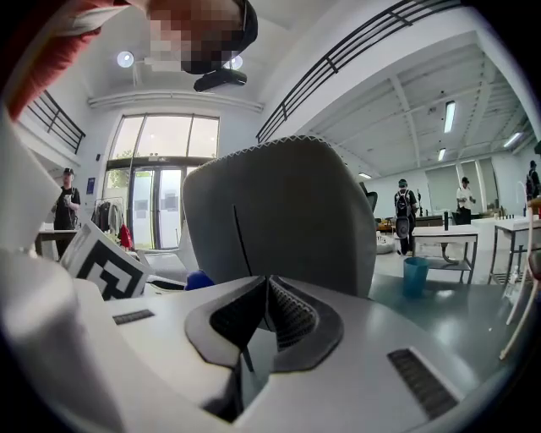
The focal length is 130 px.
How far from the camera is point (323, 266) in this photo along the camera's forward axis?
0.17 metres

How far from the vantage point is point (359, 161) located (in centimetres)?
392.1

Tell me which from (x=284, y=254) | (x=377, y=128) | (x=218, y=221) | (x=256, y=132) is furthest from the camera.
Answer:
(x=256, y=132)

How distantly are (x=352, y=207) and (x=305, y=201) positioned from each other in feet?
0.20

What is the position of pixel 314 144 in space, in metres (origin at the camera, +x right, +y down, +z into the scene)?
(0.053, -0.085, 0.140)

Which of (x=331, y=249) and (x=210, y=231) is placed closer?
(x=331, y=249)

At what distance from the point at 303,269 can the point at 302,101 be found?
3319 mm

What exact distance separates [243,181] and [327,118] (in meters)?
3.00

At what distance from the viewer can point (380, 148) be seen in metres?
3.01

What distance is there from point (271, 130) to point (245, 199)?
159.46 inches

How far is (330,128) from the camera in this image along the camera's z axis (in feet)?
8.09

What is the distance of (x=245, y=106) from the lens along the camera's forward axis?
12.437 feet

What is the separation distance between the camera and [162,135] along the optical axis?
3.00 m

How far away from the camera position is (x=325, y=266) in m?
0.17

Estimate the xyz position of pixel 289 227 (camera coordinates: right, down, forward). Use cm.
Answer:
(2.6, 1.9, 17.5)

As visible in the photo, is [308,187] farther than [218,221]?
No

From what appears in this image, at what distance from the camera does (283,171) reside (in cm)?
16.1

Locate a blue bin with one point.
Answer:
(413, 275)
